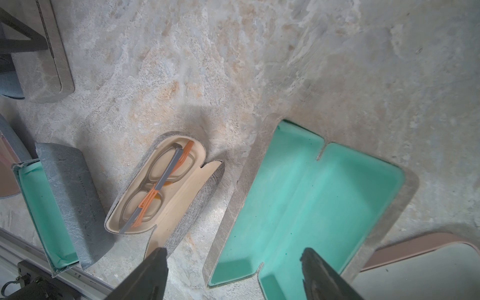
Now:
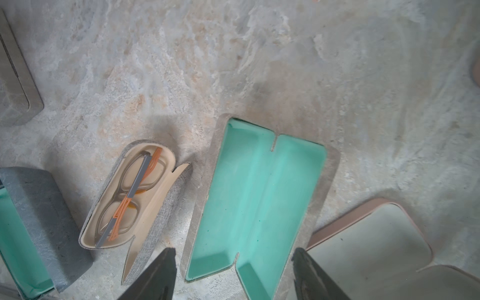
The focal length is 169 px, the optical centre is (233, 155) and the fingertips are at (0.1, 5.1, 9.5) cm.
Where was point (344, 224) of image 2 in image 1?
[396, 256]
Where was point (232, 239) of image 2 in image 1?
[258, 248]
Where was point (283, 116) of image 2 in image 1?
[335, 121]
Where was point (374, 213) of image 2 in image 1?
[439, 250]
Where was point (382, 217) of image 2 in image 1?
[447, 256]
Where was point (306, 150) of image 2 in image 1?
[369, 167]
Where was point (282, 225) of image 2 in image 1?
[322, 246]
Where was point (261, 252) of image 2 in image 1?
[288, 266]
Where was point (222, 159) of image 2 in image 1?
[262, 165]
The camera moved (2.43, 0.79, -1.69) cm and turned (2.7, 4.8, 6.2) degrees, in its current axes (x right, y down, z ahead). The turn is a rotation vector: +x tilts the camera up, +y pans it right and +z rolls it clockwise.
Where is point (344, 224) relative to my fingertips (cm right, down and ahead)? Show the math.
Same point in image 1: (396, 256)
Lens distortion: small
Corrected for the turn = (396, 256) rotated by (-2.7, -4.8, -6.2) degrees = (384, 242)
Shift in x = 384 − 344 = 40 px
Pixels from centre = 384 − 233 = 151 px
Depth = (focal length × move right − pixels from centre × move ahead) / shift = (169 × 2.43 − 151 × (-1.69)) / 40 = (410.67 − (-255.19)) / 40 = 665.86 / 40 = 16.6 cm
Right of the camera ≈ 10.9 cm
Down from the camera ≈ 6.3 cm
From the fingertips = (right, down, depth) − fingertips = (10.9, 6.3, 16.6) − (0.1, 5.1, 9.5) = (10.8, 1.2, 7.1) cm
Between the fingers? no
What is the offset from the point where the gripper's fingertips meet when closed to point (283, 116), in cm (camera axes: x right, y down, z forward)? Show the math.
Same point in image 1: (335, 121)
Lens distortion: small
Corrected for the turn = (335, 121) rotated by (-2.7, -4.8, -6.2) degrees = (312, 121)
Shift in x = 312 − 283 = 29 px
Pixels from centre = 312 − 233 = 79 px
Depth = (focal length × move right − pixels from centre × move ahead) / shift = (169 × 2.43 − 79 × (-1.69)) / 29 = (410.67 − (-133.51)) / 29 = 544.18 / 29 = 18.8 cm
Right of the camera ≈ 5.5 cm
Down from the camera ≈ -4.1 cm
From the fingertips = (right, down, depth) − fingertips = (5.5, -4.1, 18.8) − (0.1, 5.1, 9.5) = (5.4, -9.2, 9.3) cm
Between the fingers? no
